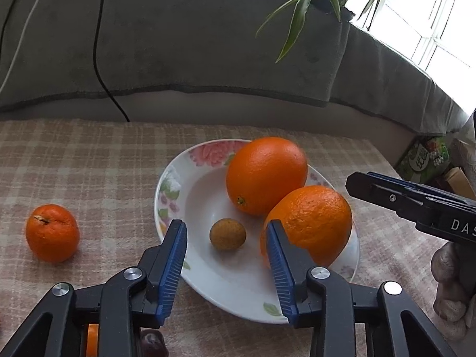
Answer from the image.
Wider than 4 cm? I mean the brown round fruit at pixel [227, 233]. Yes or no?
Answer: no
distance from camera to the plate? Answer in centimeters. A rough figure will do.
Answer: 16
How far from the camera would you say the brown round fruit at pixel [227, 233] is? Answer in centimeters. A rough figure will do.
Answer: 17
